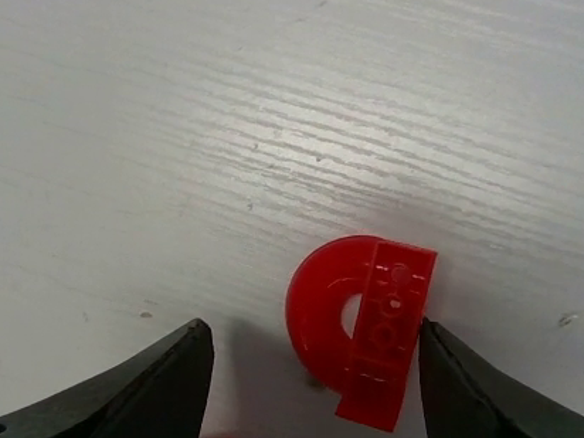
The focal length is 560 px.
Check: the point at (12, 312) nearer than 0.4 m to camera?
yep
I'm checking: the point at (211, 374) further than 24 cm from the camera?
nope
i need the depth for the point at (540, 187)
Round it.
0.15 m from the camera.
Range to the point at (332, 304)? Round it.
Its depth is about 0.15 m.
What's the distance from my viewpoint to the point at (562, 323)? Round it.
Approximately 0.15 m.
